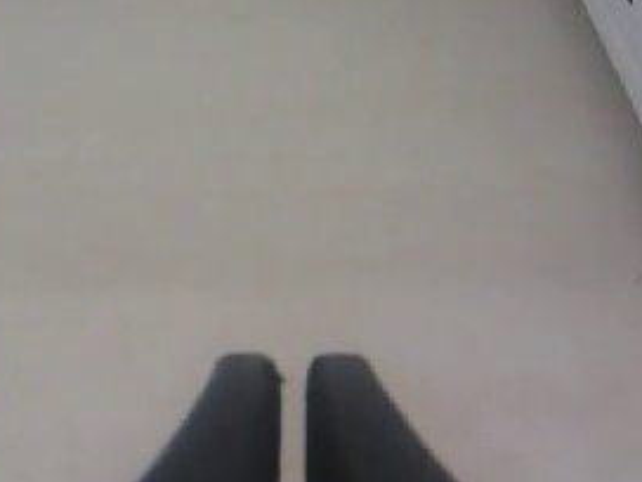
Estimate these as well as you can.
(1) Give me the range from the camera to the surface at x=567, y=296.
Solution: ~40 centimeters
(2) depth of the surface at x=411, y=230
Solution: ~44 centimeters
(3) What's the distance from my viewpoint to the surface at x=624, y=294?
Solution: ~40 centimeters
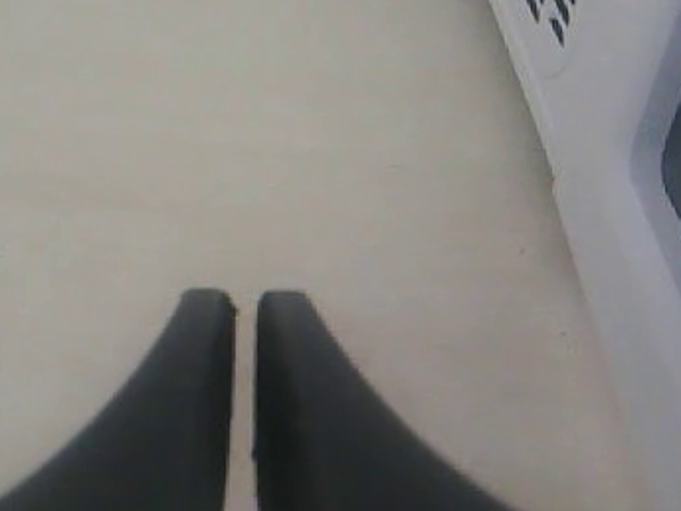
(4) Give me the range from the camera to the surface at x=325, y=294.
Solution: ~39 centimeters
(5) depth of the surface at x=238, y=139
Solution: ~46 centimeters
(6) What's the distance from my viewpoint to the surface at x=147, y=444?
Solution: ~8 centimeters
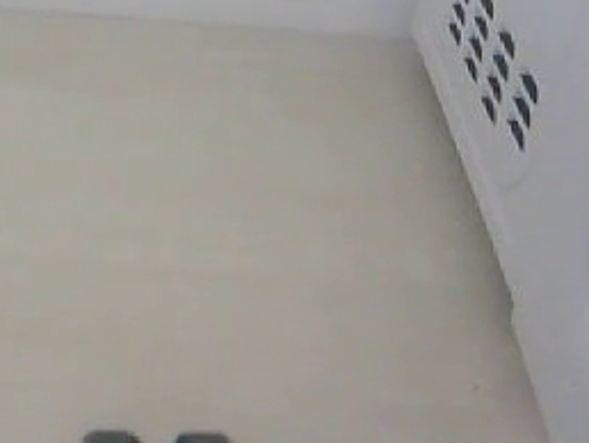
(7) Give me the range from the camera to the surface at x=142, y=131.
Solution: ~56 centimeters
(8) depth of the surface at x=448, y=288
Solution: ~47 centimeters
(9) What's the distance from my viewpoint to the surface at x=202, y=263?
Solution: ~46 centimeters
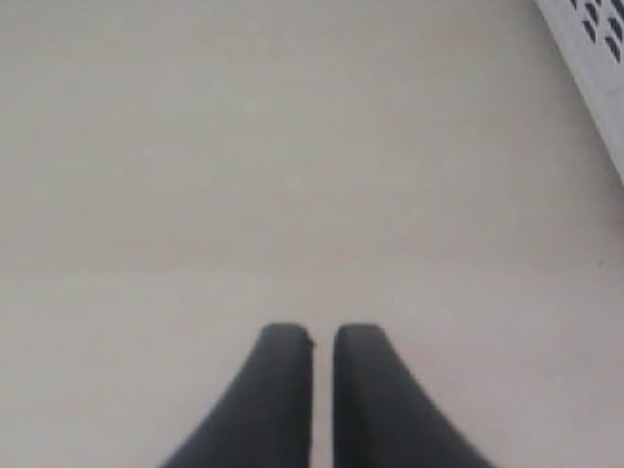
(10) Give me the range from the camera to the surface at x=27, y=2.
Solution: ~66 centimeters
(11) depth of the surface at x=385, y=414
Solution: ~9 centimeters
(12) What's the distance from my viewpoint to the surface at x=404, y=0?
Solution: ~64 centimeters
